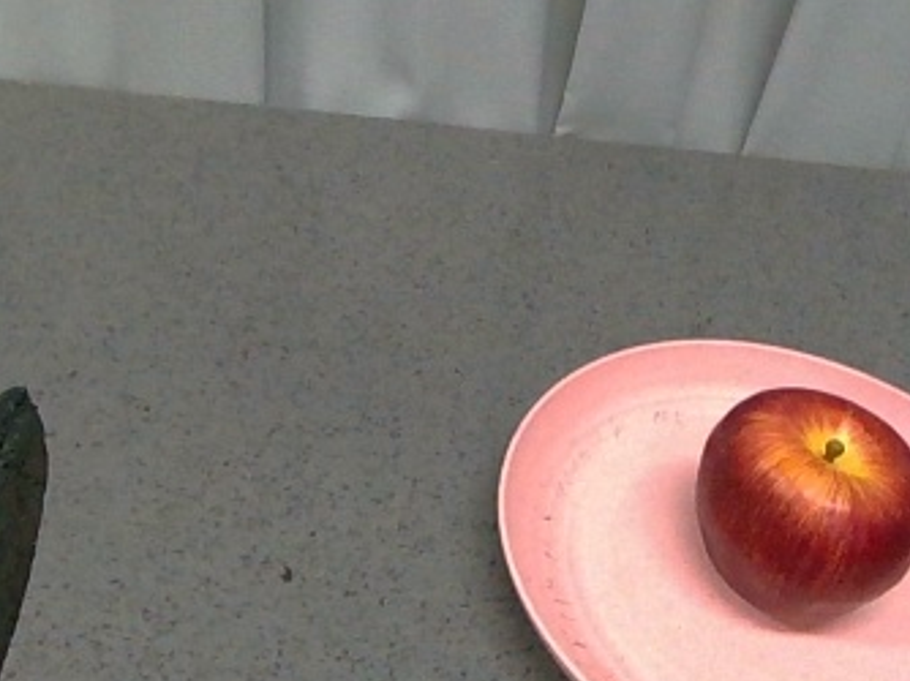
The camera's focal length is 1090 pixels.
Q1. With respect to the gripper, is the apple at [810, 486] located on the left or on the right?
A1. Hmm, right.

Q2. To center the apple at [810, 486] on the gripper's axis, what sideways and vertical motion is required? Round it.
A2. Move 14cm to the right and 20cm down.

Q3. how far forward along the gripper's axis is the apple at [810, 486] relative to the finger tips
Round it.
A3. The apple at [810, 486] is 21cm ahead.

